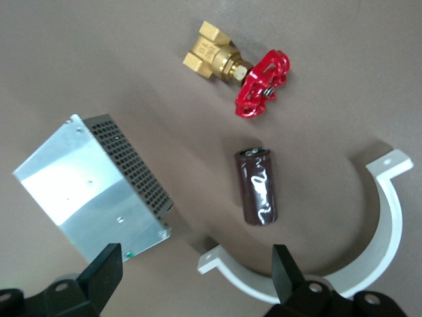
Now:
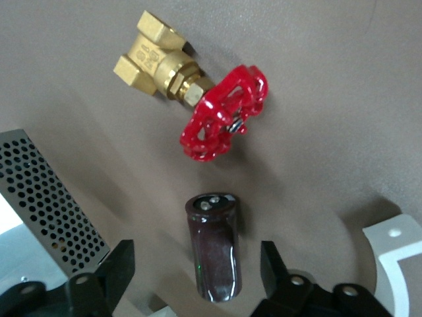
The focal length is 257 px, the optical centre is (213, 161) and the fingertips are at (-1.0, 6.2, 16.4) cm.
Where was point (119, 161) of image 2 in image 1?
[181, 130]
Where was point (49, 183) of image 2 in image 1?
[129, 151]
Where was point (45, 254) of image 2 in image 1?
[135, 197]
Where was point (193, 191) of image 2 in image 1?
[237, 148]
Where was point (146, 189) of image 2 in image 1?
[201, 150]
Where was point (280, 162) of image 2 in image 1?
[300, 120]
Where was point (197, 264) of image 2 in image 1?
[245, 196]
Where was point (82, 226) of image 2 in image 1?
[154, 183]
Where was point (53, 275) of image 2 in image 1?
[143, 214]
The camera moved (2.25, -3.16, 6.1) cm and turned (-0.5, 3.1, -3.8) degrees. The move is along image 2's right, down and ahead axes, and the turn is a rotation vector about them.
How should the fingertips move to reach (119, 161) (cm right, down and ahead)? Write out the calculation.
Same point in image 1: (181, 130)
Lens distortion: small
Without the rotation = (181, 130) rotated by (0.5, -3.1, 3.8) degrees = (169, 125)
Disparity in x = 169 - 119 = 50 px
Pixels from centre = 169 - 213 = -44 px
Depth = (focal length · move right - pixels from centre · move ahead) / disparity = (257 · 2.25 - (-44) · 6.1) / 50 = (578.25 - (-268.4)) / 50 = 846.65 / 50 = 16.9 cm
Right of the camera = (x - centre x) · depth / focal length = (119 - 213) · 16.9 / 257 = -6.2 cm
Down from the camera = (y - centre y) · depth / focal length = (161 - 161) · 16.9 / 257 = 0.0 cm
From the fingertips = (right, down, depth) - fingertips = (-6.2, 0.0, 16.9) - (-1.0, 6.2, 16.4) = (-5.2, -6.2, 0.5) cm
Would closing now pinch that exact spot? no
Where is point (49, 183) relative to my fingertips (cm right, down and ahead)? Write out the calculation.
Same point in image 1: (129, 151)
Lens distortion: small
Without the rotation = (129, 151) rotated by (0.5, -3.1, 3.8) degrees = (114, 142)
Disparity in x = 114 - 49 = 65 px
Pixels from centre = 114 - 213 = -99 px
Depth = (focal length · move right - pixels from centre · move ahead) / disparity = (257 · 2.25 - (-99) · 6.1) / 65 = (578.25 - (-603.9)) / 65 = 1182.15 / 65 = 18.2 cm
Right of the camera ≈ -11.8 cm
Down from the camera ≈ 1.6 cm
From the fingertips = (right, down, depth) - fingertips = (-11.8, 1.6, 18.2) - (-1.0, 6.2, 16.4) = (-10.8, -4.6, 1.8) cm
Would closing now pinch that exact spot? no
